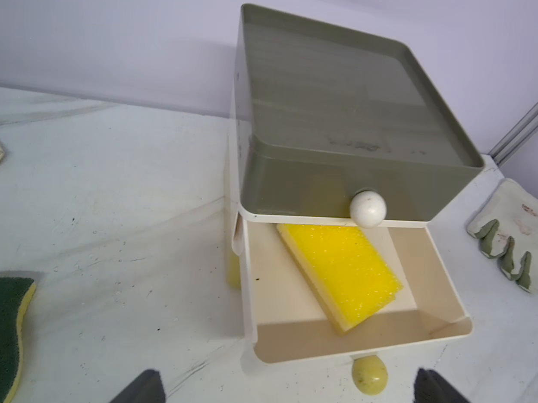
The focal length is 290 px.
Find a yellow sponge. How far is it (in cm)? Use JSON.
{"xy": [341, 270], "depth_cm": 26.5}
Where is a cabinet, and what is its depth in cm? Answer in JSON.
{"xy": [339, 115], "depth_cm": 24.4}
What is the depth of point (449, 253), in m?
0.489
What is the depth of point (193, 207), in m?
0.407
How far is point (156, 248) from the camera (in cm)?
36.0
